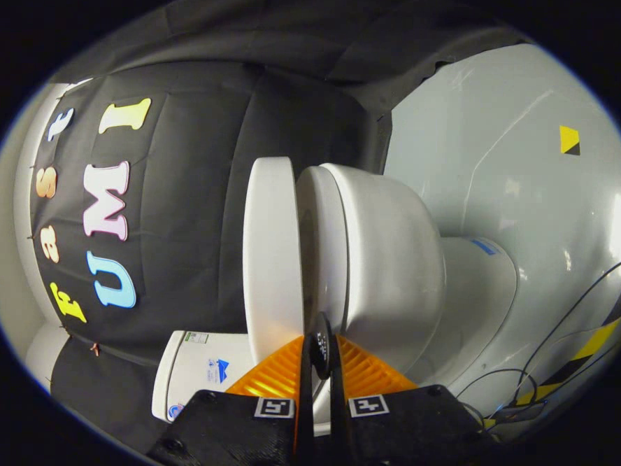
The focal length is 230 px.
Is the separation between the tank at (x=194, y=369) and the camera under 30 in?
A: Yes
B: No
A
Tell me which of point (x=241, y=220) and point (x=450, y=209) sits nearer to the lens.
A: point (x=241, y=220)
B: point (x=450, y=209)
B
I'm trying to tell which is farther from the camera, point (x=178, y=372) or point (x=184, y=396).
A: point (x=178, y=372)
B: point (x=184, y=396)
A
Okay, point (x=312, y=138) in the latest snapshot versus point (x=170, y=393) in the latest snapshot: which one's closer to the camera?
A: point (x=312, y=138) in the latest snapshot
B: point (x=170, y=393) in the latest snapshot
B
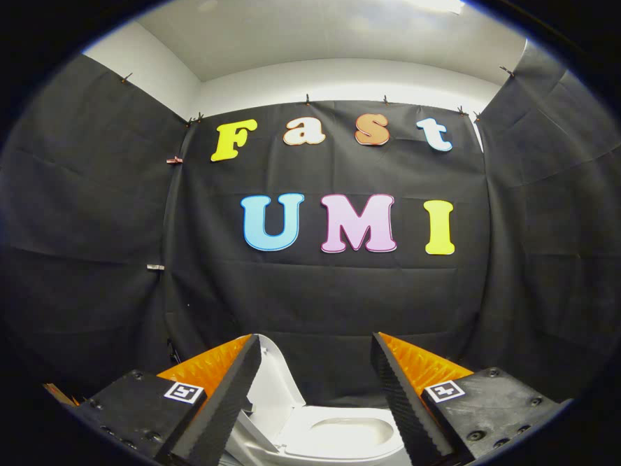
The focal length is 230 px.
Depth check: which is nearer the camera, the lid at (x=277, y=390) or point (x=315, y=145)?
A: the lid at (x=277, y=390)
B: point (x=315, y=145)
A
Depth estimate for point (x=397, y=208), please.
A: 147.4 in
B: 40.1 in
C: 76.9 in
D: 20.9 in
B
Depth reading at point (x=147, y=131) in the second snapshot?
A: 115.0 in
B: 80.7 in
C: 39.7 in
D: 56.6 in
C
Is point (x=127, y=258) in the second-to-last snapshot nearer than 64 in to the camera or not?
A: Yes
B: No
A
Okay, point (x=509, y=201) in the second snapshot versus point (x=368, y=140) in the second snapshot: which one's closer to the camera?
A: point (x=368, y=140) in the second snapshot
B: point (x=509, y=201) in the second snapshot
B
